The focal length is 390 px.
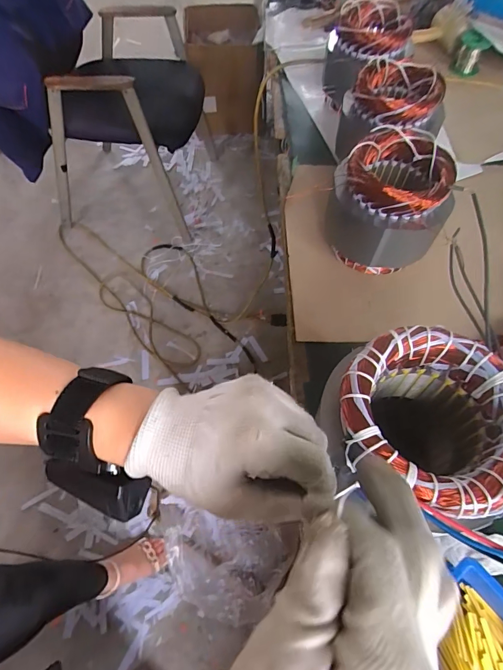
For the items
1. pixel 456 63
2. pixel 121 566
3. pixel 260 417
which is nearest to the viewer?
pixel 260 417

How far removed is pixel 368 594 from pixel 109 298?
62.00 inches

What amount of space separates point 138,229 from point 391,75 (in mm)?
1335

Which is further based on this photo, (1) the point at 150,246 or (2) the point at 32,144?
(1) the point at 150,246

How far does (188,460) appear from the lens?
0.21 metres

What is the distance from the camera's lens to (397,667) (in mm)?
119

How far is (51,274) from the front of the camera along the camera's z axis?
5.389 feet

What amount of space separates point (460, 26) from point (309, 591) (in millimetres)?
1158

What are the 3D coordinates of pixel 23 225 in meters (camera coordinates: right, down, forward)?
(-0.988, -0.475, 1.701)

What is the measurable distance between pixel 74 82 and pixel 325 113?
0.83m

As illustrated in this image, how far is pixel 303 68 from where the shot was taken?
35.12 inches

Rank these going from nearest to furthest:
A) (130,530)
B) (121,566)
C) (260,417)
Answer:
1. (260,417)
2. (121,566)
3. (130,530)

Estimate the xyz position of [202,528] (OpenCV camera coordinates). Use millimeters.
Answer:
(-110, 434, 876)

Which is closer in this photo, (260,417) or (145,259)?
(260,417)

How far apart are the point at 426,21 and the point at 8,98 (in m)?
1.21

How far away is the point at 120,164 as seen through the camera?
2012 millimetres

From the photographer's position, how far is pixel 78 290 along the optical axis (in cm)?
160.8

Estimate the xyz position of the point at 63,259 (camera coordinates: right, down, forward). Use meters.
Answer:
(-0.787, -0.318, 1.640)

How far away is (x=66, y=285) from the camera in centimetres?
162.4

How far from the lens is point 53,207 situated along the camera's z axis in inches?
69.03

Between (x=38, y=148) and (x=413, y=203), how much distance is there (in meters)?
1.44

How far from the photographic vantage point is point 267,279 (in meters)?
1.53

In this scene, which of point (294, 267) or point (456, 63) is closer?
point (294, 267)
